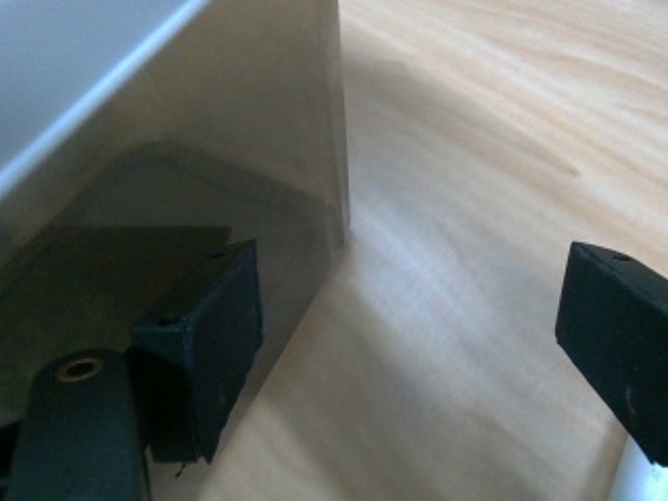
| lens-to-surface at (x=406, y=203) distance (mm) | 185 |
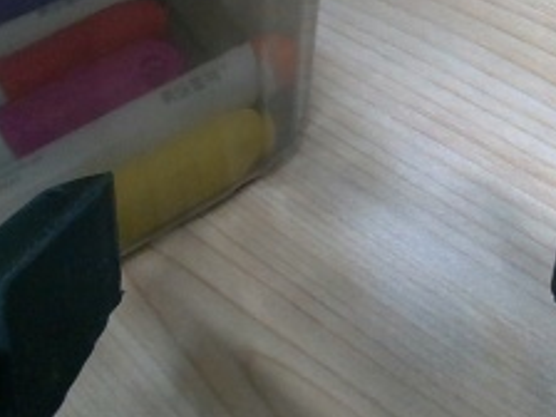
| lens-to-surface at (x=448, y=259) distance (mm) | 127 |
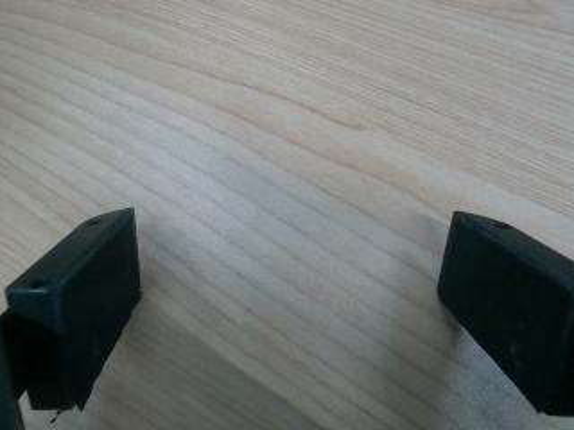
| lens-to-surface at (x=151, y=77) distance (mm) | 135 |
